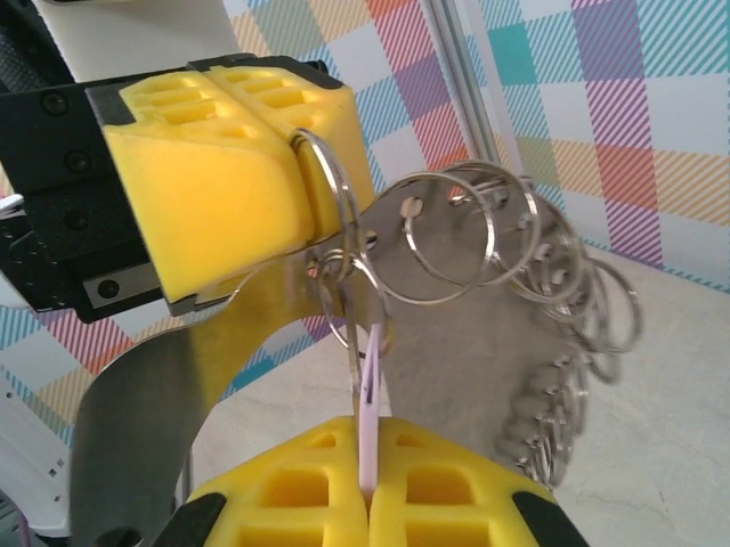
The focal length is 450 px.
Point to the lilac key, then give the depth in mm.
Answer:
[367,415], 73 mm

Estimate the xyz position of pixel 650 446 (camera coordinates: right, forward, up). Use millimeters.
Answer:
(279, 425, -164)

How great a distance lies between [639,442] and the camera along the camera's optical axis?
0.431 m

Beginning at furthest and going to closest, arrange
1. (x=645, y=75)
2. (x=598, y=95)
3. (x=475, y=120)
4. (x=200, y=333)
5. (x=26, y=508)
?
1. (x=475, y=120)
2. (x=598, y=95)
3. (x=645, y=75)
4. (x=26, y=508)
5. (x=200, y=333)

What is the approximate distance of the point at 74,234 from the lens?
4.88 inches

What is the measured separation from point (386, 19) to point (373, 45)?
44 mm

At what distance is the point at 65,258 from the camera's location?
4.91 inches

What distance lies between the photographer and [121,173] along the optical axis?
7.8 cm

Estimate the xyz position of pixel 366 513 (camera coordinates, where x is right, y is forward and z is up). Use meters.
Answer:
(0.001, 0.061, -0.033)

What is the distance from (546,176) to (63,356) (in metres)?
0.853

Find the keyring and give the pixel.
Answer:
(429, 302)

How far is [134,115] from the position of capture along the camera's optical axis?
0.084 metres

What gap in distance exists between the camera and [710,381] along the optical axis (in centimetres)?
45.2

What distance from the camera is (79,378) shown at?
74.4cm

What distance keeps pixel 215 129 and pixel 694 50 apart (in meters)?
0.550

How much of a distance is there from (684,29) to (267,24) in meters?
0.532

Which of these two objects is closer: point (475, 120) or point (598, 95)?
point (598, 95)

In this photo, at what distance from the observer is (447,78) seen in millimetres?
792

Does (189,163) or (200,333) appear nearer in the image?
(189,163)
